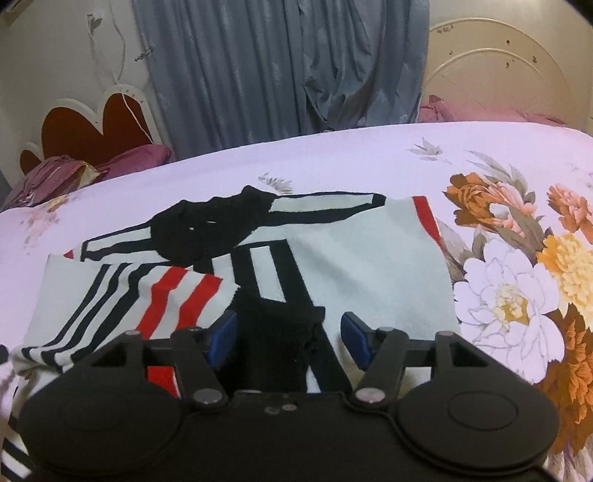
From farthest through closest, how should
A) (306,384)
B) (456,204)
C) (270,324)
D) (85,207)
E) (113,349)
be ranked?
1. (85,207)
2. (456,204)
3. (270,324)
4. (306,384)
5. (113,349)

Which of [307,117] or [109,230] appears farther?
[307,117]

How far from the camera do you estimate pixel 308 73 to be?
1.125m

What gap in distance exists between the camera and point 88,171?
1255 mm

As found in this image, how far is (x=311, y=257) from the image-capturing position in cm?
22.9

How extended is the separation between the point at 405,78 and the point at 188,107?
3.639 ft

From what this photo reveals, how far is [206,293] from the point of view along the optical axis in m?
0.213

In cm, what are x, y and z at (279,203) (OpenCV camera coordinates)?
(-1.2, -5.2, 29.4)

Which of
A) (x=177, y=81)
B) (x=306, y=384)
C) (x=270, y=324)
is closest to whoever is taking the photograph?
(x=306, y=384)

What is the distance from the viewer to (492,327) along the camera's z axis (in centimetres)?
16.4

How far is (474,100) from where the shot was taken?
116.6cm

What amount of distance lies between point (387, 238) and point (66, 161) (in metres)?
1.757

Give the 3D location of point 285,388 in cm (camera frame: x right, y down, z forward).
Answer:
(-0.3, 7.9, 14.6)

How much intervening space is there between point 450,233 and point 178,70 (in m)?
1.457

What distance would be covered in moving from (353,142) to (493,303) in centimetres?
30.5

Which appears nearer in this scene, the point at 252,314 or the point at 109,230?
the point at 252,314

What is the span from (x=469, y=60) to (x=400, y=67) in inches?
20.06

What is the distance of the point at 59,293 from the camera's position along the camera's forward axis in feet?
0.802

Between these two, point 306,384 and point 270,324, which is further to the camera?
point 270,324

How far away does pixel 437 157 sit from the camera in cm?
33.3

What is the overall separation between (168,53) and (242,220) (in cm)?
135.5

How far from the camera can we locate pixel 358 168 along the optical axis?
33.8 centimetres

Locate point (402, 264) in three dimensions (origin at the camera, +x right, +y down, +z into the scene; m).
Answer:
(0.087, 0.010, 0.203)
